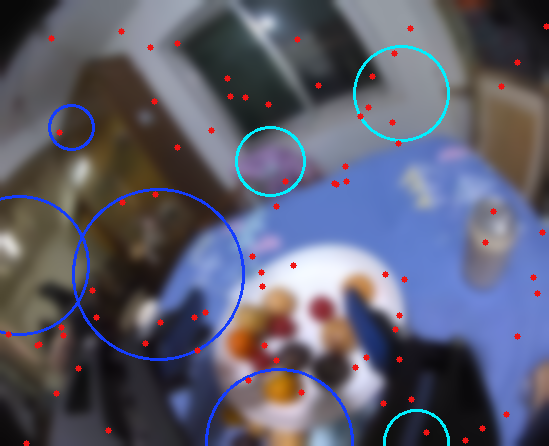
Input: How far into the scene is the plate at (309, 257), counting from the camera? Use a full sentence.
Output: The z-distance from the camera to the plate at (309, 257) is 0.323m.
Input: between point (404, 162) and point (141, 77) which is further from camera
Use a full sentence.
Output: Of point (404, 162) and point (141, 77), the more remote from the camera is point (141, 77).
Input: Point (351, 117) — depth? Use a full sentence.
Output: The distance from the camera to point (351, 117) comes out to 1.043m.
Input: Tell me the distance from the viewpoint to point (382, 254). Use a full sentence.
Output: The camera is separated from point (382, 254) by 0.280m.
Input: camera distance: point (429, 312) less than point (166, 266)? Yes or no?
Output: Yes
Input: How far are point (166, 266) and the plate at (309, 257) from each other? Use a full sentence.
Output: distance from point (166, 266) to the plate at (309, 257) is roughly 1.376m
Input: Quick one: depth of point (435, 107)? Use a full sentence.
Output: Looking through the camera, point (435, 107) is about 0.821m away.
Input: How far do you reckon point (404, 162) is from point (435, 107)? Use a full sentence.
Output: As the crow flies, point (404, 162) to point (435, 107) is 1.007m.
